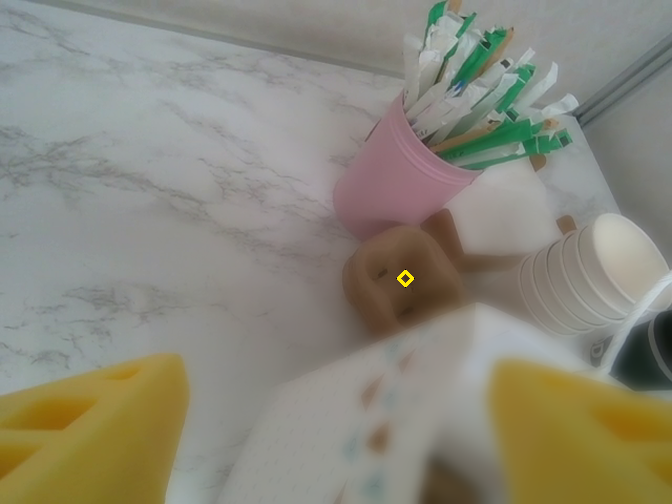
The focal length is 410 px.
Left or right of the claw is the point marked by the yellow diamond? Right.
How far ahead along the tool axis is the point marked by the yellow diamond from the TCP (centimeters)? Around 29.4 centimetres.
